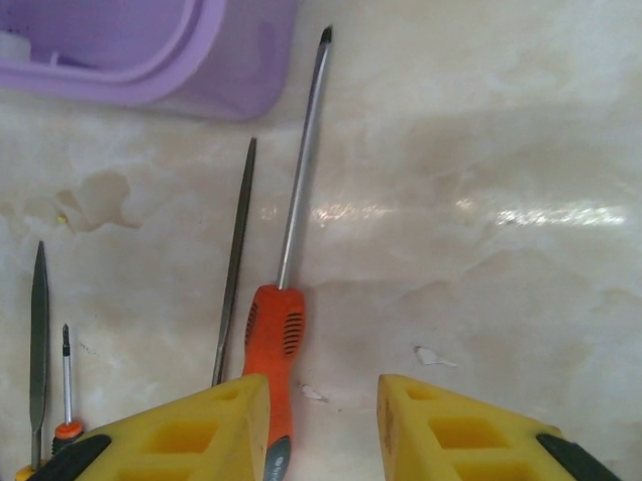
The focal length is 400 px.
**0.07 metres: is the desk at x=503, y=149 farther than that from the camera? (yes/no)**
yes

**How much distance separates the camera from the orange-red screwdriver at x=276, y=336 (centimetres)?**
The orange-red screwdriver at x=276, y=336 sits about 14.6 centimetres away.

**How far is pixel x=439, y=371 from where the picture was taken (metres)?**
Close to 0.153 metres.

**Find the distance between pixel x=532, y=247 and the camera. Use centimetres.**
About 14.2 centimetres.

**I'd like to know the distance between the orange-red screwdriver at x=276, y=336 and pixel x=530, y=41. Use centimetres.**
Approximately 13.6 centimetres.

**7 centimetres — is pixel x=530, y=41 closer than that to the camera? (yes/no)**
no

